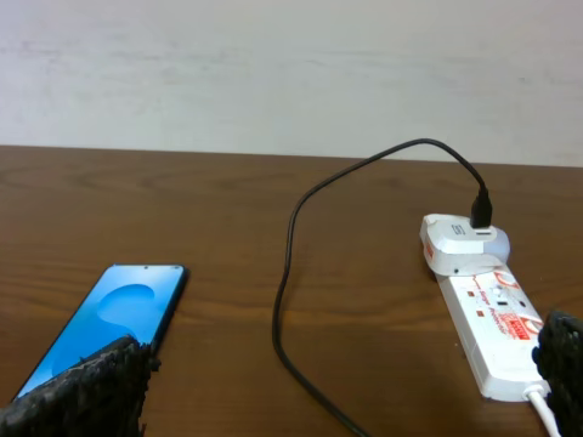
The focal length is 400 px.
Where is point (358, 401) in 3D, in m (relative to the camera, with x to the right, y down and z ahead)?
(0.045, 0.121, 0.258)

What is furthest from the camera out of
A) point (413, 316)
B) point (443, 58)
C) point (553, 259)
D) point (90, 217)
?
point (443, 58)

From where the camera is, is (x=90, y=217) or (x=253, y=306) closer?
(x=253, y=306)

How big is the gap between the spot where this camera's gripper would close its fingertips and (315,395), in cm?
18.6

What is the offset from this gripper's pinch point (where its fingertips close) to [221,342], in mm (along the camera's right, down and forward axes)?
(-60, 59, 206)

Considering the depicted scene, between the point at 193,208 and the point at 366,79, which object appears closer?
the point at 193,208

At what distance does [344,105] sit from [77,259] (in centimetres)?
37.9

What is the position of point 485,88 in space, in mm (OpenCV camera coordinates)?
(270, -182, 523)

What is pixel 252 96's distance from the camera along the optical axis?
562mm

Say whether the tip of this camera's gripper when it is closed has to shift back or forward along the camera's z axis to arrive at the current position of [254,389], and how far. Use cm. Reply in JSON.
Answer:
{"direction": "forward", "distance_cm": 17.3}

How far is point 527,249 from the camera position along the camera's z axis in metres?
0.396

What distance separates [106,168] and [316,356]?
404 millimetres

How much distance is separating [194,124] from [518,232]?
458mm

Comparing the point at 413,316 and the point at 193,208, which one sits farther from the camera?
the point at 193,208

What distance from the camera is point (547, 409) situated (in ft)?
0.766

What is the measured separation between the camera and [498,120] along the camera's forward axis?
0.543 meters

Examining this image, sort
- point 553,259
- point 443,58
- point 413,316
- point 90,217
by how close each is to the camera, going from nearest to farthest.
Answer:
point 413,316
point 553,259
point 90,217
point 443,58

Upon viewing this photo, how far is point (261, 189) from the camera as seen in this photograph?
50.3 centimetres

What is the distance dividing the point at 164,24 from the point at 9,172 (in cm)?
27.4

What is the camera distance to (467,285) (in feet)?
1.023

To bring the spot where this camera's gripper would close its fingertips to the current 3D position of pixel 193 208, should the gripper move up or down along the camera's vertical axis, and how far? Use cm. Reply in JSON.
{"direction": "up", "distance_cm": 4.6}

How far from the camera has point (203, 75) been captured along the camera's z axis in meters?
0.555

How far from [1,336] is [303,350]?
0.221 m

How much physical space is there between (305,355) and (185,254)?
165 mm

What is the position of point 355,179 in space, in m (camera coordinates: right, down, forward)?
(0.088, -0.054, 0.531)

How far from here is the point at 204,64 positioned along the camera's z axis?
547 mm

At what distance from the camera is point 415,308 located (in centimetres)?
32.7
